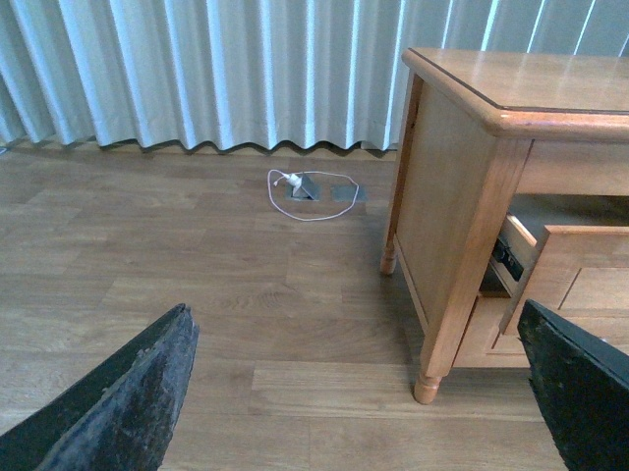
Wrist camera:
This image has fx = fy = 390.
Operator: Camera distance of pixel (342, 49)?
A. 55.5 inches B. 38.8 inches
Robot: A
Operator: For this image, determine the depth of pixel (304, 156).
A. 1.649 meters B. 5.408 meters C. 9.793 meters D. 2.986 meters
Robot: A
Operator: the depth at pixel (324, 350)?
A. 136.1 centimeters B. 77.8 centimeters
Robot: B
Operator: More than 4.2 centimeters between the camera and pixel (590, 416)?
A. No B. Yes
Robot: B
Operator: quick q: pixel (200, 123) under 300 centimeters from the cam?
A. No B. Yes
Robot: B
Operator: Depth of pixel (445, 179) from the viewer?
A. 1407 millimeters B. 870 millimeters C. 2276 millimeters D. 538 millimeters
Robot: D
